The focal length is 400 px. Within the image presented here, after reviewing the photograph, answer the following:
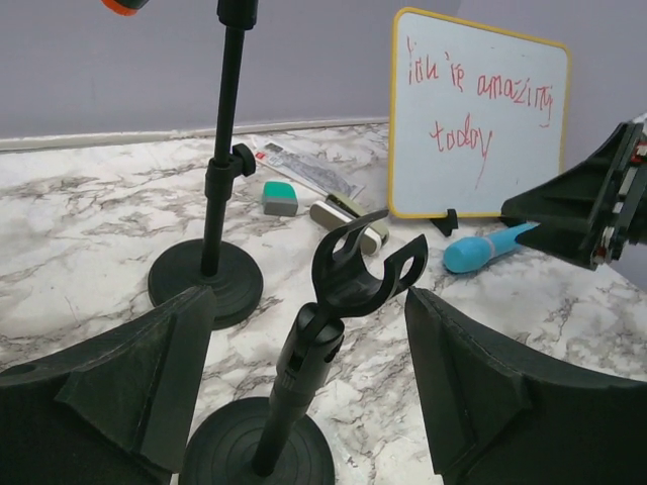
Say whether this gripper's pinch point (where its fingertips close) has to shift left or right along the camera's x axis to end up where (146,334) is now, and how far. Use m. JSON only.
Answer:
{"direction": "left", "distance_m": 0.037}

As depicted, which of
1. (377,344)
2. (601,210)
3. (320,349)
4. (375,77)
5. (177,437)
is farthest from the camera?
(375,77)

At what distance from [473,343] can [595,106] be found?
2.396ft

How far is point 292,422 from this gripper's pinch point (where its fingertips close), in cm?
10.7

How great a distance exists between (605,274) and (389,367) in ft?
1.522

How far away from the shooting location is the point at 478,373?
0.263 feet

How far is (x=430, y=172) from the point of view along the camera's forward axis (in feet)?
1.865

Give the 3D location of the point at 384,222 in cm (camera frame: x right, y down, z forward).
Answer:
(8.3, -3.6, 57.4)

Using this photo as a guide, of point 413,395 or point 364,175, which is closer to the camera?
point 413,395

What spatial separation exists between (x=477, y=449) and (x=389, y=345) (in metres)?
0.341

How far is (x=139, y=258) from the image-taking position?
409 millimetres

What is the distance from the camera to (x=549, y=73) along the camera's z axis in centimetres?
63.8

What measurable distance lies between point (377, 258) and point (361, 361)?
6.26 inches

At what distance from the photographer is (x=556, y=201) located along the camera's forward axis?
359 mm

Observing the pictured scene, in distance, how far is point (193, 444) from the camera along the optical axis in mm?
284

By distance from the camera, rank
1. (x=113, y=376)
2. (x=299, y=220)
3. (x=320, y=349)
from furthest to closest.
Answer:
1. (x=299, y=220)
2. (x=320, y=349)
3. (x=113, y=376)

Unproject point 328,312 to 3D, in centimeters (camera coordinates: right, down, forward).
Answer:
(0.0, 2.7, 16.7)

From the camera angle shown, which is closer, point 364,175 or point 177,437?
point 177,437

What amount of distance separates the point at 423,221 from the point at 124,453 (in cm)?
56.1

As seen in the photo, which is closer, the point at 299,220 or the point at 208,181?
the point at 208,181

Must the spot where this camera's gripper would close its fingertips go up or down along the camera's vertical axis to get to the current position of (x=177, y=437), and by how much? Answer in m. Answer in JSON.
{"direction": "down", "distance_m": 0.035}

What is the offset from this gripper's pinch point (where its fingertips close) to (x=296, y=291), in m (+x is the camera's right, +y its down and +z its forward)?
(-0.026, 0.029, 0.285)

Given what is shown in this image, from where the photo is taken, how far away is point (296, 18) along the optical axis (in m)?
0.615

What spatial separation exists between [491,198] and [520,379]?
24.09 inches

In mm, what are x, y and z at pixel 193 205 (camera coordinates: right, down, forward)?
(-166, -52, 492)

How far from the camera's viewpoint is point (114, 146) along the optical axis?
539 mm

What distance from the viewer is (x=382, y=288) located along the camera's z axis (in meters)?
0.152
